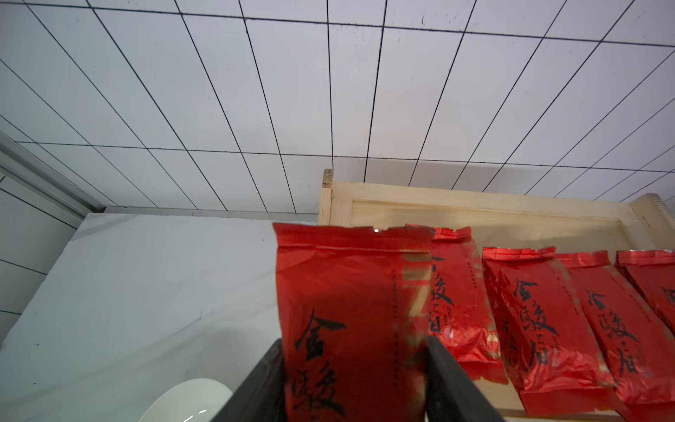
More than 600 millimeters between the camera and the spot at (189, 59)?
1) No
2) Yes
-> 1
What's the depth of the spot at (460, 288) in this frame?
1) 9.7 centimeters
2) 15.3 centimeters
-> 2
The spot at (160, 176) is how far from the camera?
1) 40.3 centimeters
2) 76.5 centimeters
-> 1
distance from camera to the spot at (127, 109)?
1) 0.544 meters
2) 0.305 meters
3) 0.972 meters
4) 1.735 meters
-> 2
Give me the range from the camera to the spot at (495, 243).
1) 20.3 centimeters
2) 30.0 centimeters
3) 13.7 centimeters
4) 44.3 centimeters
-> 1
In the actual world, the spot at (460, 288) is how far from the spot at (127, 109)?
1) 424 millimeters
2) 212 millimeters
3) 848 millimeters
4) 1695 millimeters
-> 1
